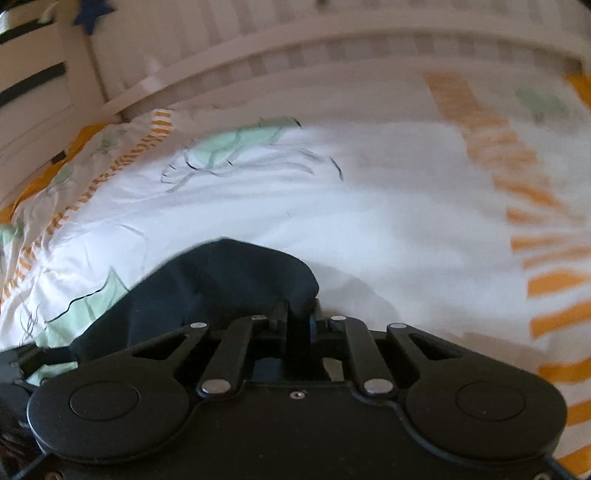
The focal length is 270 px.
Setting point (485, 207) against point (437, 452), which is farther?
point (485, 207)

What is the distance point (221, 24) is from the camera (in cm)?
64.4

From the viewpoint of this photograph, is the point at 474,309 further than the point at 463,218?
No

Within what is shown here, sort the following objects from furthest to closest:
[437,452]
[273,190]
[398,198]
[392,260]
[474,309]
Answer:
[273,190]
[398,198]
[392,260]
[474,309]
[437,452]

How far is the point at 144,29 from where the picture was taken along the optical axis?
0.68 m

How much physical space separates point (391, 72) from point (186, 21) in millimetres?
699

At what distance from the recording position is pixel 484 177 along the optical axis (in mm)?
230

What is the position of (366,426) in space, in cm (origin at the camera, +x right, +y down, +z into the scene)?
(1.3, 3.7, 4.4)

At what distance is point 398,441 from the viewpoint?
0.04 metres

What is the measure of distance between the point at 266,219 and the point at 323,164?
11.0 cm

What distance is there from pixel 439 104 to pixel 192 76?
2.609 ft

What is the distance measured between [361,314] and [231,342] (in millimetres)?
108

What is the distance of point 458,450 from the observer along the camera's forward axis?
0.106ft

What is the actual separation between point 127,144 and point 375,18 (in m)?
0.84

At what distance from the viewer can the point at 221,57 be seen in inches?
27.24

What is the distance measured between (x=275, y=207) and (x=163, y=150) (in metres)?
0.56

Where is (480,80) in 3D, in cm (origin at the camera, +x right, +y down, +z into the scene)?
(42.1, -37.3, 45.3)

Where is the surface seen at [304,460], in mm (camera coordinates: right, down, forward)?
(1, 38, 36)

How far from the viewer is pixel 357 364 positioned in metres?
0.07

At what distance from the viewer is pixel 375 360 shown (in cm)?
6.8

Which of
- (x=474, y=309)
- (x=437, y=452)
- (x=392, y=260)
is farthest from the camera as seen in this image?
(x=392, y=260)

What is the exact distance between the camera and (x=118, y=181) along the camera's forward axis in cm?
55.3

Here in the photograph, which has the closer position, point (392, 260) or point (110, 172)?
point (392, 260)
